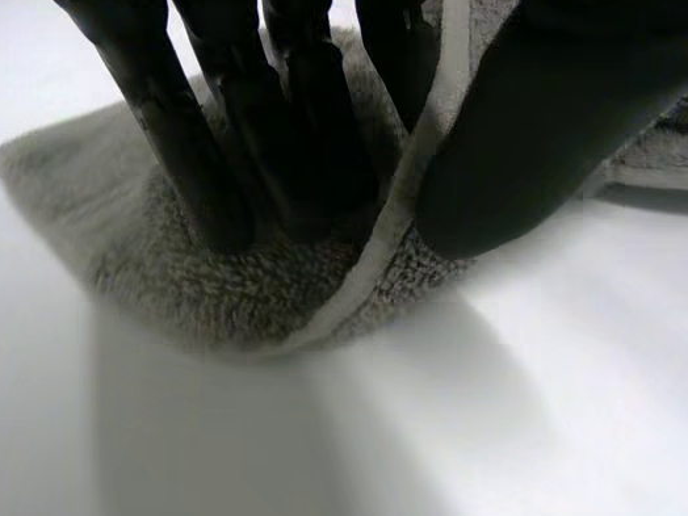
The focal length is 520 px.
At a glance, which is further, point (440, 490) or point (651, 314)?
point (651, 314)

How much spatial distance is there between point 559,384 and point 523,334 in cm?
2.2

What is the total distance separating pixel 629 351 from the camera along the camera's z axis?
0.185 metres

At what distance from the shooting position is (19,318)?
209 mm

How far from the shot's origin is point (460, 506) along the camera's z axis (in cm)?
15.7

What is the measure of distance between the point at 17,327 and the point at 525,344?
0.195 metres

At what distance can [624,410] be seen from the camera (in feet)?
0.564

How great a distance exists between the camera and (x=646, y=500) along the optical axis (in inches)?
6.07

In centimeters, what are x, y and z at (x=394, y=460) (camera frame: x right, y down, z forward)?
(1.6, 6.5, 16.7)

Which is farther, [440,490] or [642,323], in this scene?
[642,323]

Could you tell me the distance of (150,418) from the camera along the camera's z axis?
0.181 metres

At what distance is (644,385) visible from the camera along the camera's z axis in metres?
0.177

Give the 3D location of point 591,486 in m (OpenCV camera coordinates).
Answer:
(0.077, 0.071, 0.158)

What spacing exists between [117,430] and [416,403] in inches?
4.00

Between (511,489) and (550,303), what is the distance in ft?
0.240

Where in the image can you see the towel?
(150, 279)

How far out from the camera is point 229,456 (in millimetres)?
171
